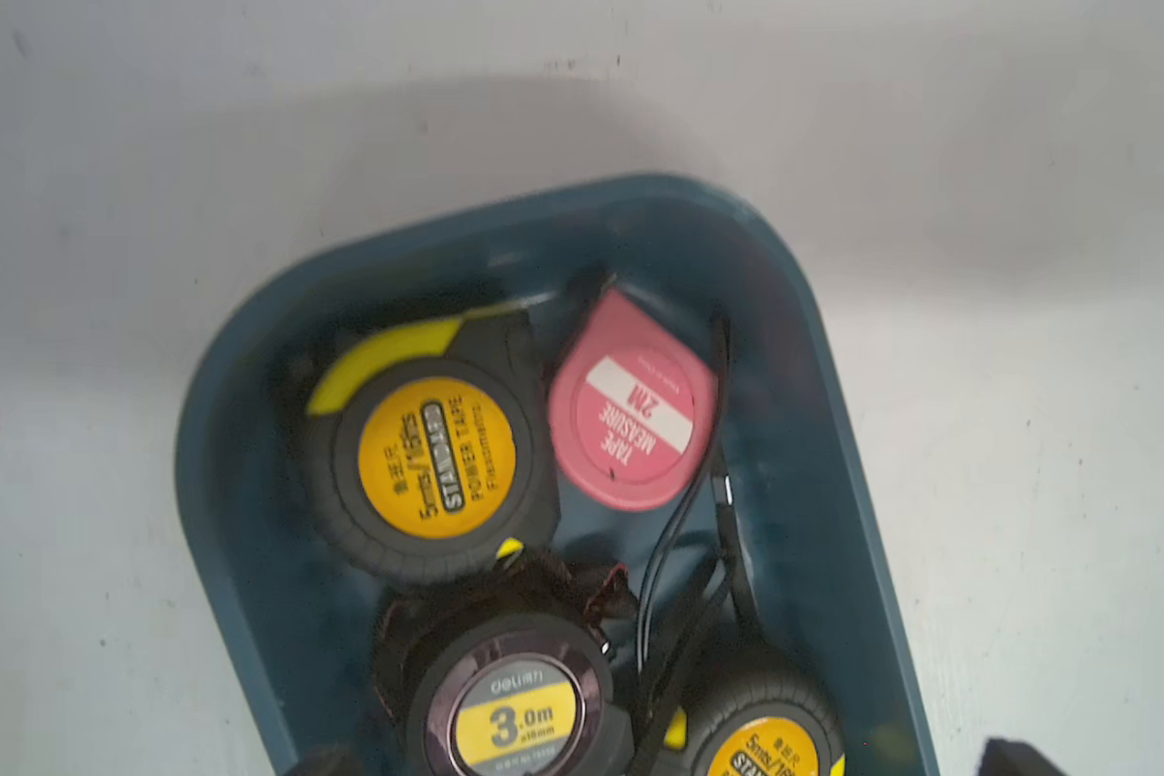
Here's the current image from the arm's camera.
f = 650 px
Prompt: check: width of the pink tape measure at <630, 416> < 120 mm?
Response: Yep

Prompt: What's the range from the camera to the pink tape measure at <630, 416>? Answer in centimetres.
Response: About 21.8 cm

